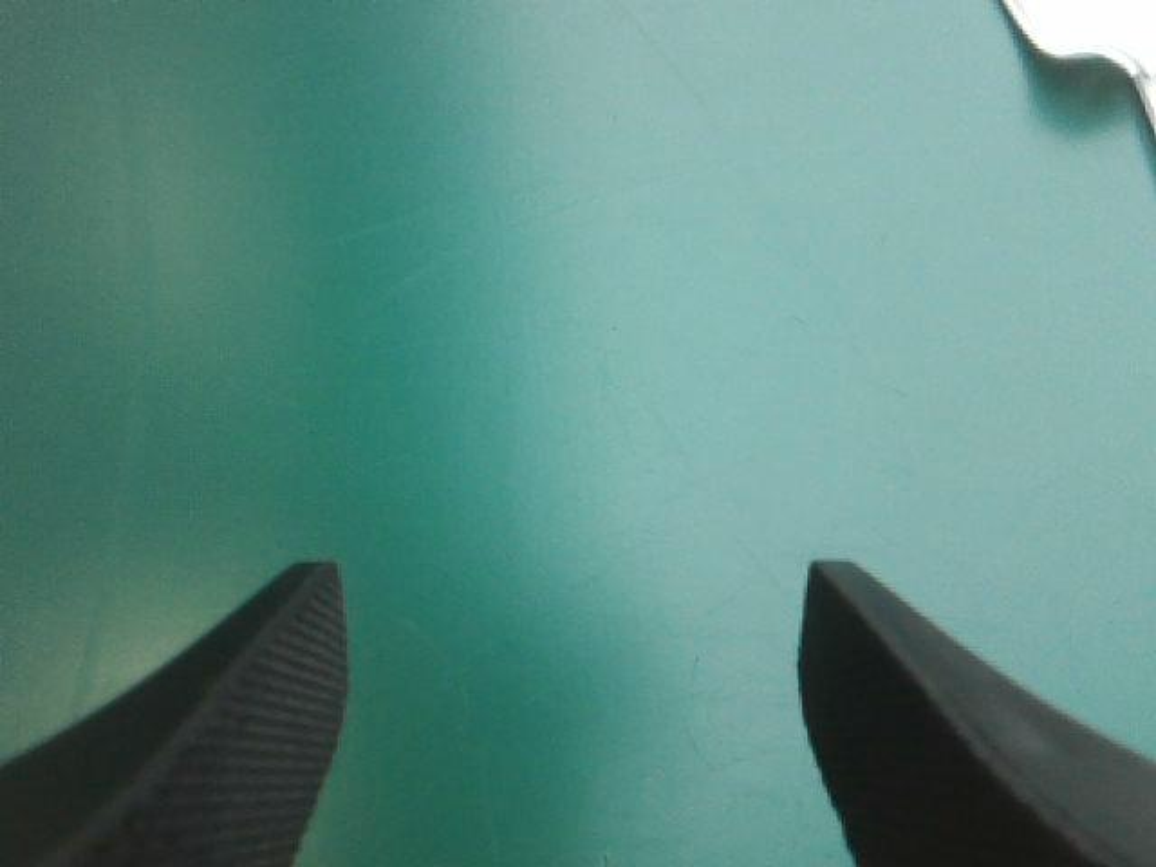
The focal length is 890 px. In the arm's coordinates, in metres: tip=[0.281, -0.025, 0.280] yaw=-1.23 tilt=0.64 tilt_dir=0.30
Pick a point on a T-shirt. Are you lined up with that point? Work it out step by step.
T-shirt: at (1084, 44)
Spot straight below the gripper: (563, 635)
Error right in the image ≈ 0.227 m
Error up in the image ≈ 0.238 m
Image right, in the arm's axes = (cos(yaw), sin(yaw)) = (cos(-1.23), sin(-1.23)) = (0.334, -0.942)
Image up, in the arm's axes = (-sin(yaw), cos(yaw)) = (0.942, 0.334)
Move = error right * image right + error up * image up = 0.227 * (0.334, -0.942) + 0.238 * (0.942, 0.334) = (0.300, -0.134) m
Goal = tip + move = (0.281, -0.025) + (0.300, -0.134) = (0.581, -0.159) m
Length of the move = sqrt(0.300^2 + (-0.134)^2) = 0.329 m
Lined up (within 0.02 m)? 0.329 >= 0.02, so no
